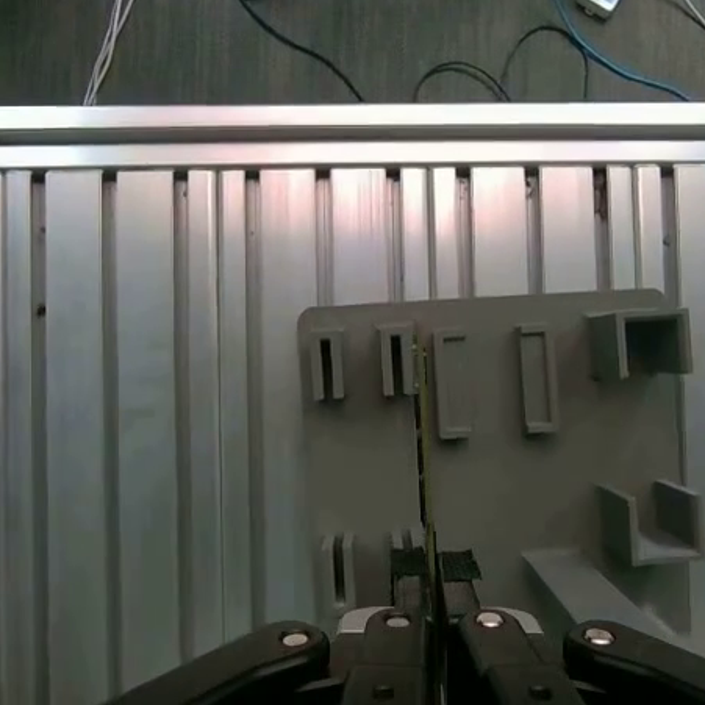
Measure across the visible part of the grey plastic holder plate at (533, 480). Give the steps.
Real size: about 20.6 cm
Edge pixels: (307, 472), (677, 454)
Size in pixels = sqrt((677 - 307)^2 + (472 - 454)^2) = 370 px
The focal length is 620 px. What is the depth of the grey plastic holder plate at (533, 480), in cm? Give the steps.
Depth = focal length * real size / size in pixels = 620 * 20.6 / 370 = 34.5 cm
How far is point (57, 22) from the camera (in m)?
1.19
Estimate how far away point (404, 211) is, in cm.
35.2
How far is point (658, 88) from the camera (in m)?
1.22
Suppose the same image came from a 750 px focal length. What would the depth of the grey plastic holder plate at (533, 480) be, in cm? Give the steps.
Depth = focal length * real size / size in pixels = 750 * 20.6 / 370 = 41.8 cm
